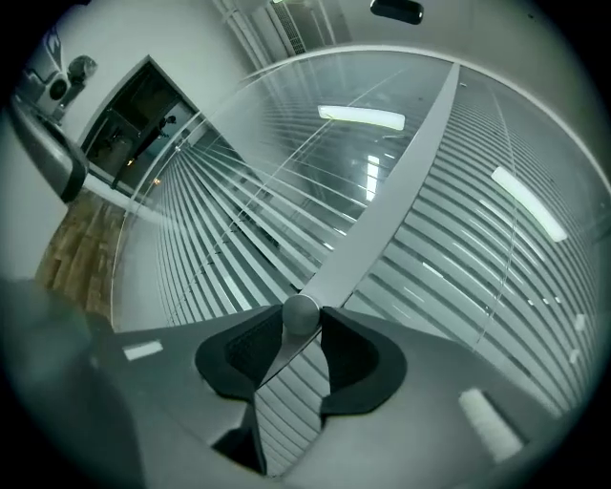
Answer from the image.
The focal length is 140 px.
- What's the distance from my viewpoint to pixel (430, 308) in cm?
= 9.9
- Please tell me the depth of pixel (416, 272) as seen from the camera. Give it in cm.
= 11.4
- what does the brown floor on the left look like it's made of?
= It looks like wood planks or a wood-look laminate.
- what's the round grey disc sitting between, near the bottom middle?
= two black curved pieces
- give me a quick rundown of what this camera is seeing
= It's a fisheye view of an indoor room, with a large, glossy, striped surface filling most of the frame and bright lights showing on it. A long pale strip runs up across the stripes from a round grey piece, with dark gripper-like parts at the bottom. A pale wall, a dark opening and some brown flooring are visible on the left.
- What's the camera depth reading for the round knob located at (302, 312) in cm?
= 10.4
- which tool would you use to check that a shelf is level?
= a spirit level
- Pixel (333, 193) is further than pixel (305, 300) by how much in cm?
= 7.4
